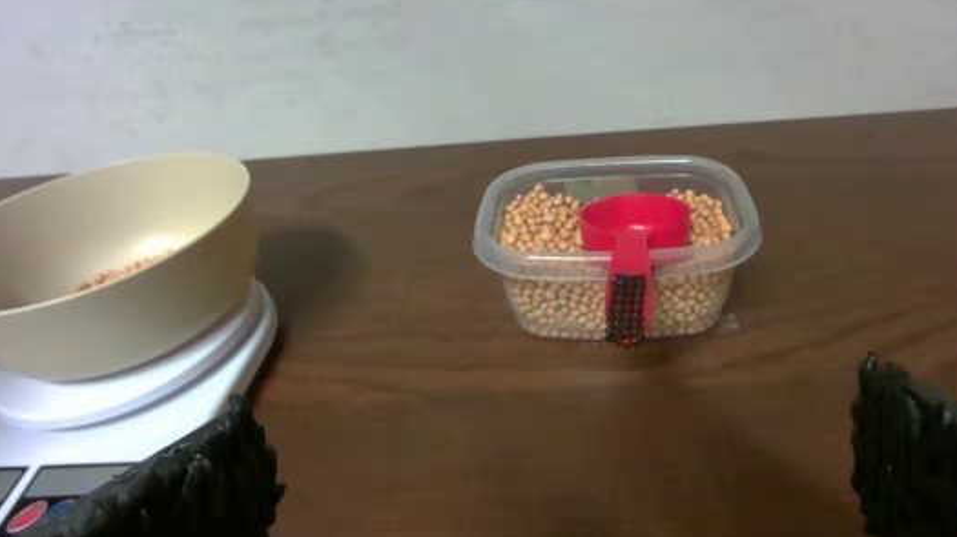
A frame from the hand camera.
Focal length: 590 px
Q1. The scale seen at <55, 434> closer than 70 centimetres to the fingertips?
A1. yes

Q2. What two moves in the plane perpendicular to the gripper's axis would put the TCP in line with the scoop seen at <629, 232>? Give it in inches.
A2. right: 1.8, down: 2.5

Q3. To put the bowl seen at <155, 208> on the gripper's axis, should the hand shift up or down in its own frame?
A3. down

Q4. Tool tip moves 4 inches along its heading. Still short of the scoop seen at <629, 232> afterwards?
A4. yes

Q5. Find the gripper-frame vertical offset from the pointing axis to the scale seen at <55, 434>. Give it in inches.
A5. down: 5.8

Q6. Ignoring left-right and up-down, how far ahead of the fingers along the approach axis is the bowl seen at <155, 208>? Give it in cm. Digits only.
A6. 29.6

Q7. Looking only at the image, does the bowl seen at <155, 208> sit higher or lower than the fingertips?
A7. higher

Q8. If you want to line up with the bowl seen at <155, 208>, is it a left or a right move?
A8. left

